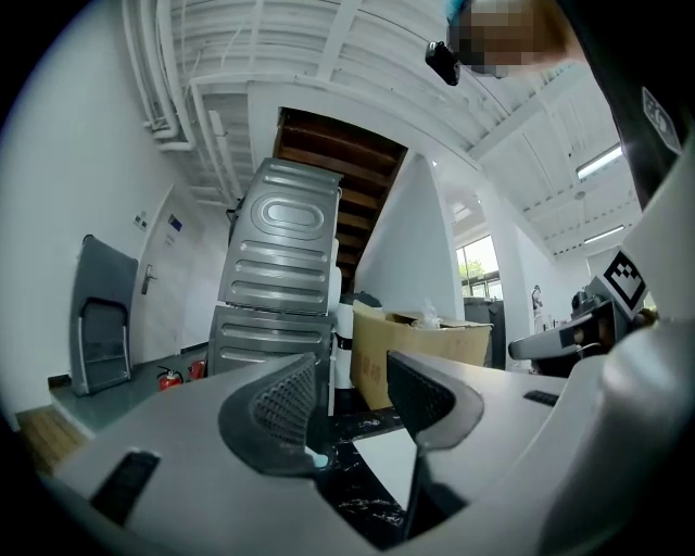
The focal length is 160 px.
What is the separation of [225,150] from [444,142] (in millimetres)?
2089

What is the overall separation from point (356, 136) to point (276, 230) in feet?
4.520

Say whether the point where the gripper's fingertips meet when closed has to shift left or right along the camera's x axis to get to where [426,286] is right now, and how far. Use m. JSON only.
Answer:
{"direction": "right", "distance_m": 0.589}

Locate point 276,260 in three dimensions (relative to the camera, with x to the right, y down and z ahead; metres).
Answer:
(-0.316, -0.065, 0.669)

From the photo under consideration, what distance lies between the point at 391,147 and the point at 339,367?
2.116m

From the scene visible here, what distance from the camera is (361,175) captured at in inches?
59.79

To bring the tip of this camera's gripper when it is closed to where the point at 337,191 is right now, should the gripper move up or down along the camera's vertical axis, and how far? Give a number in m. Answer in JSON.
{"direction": "up", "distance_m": 0.530}

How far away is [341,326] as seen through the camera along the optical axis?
1.342 metres

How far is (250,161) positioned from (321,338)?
7.119 feet

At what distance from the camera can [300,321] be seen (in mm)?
650

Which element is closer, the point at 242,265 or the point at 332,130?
the point at 242,265

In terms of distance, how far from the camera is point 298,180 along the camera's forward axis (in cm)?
79.2

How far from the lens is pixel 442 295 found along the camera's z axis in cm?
104.9

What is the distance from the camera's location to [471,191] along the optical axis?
6.585 ft

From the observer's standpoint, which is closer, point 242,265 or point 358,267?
point 242,265

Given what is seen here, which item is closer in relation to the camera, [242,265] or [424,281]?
[242,265]

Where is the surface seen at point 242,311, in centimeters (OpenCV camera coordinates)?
(-42.7, 14.4, 58.0)

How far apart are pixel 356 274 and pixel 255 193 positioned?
6.891ft

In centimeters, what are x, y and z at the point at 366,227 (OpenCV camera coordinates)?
(20.3, -57.8, 193.2)

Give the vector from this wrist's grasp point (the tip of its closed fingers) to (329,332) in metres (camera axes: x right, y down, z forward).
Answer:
(-0.095, 0.198, 0.575)

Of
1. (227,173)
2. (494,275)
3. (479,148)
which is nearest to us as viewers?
(479,148)

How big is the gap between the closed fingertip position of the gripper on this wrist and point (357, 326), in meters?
0.789

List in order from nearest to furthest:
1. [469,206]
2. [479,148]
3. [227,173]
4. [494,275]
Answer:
1. [479,148]
2. [227,173]
3. [469,206]
4. [494,275]

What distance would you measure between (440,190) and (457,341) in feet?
4.068

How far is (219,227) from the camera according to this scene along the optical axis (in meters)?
2.486

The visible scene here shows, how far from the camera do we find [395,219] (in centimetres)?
174.9

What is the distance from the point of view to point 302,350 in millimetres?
627
